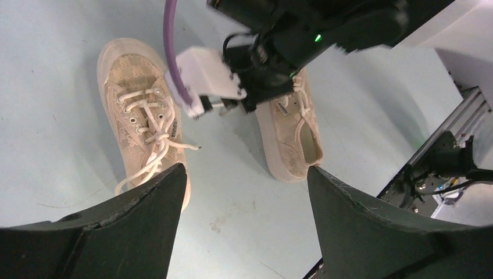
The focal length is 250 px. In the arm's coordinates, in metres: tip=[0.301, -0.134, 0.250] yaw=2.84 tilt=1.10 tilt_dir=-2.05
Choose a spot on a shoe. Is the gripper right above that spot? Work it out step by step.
Shoe: at (286, 118)
Where the gripper would land: (190, 180)
Gap right in the picture ≈ 0.132 m
Gap up in the picture ≈ 0.092 m
Picture right, in the arm's axes = (cos(yaw), sin(yaw)) = (cos(2.84), sin(2.84)) = (-0.955, 0.297)
Picture up, in the arm's axes = (-sin(yaw), cos(yaw)) = (-0.297, -0.955)
Move = gap right × picture right + gap up × picture up = 0.132 × (-0.955, 0.297) + 0.092 × (-0.297, -0.955) = (-0.153, -0.049) m
New position = tip + move = (0.301, -0.134) + (-0.153, -0.049) = (0.148, -0.183) m
Distance to move = √((-0.153)² + (-0.049)²) = 0.161 m
Lined up (within 0.02 m)? 0.161 ≥ 0.02, so no
